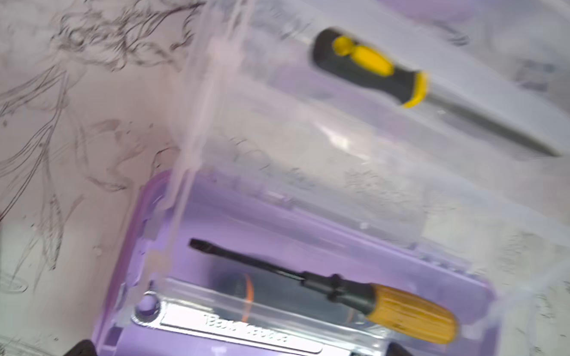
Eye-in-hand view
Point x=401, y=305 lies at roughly 17 cm from the camera.
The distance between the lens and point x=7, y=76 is 18 cm.
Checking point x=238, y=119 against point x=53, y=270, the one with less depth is point x=53, y=270.
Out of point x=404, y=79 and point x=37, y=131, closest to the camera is point x=404, y=79.
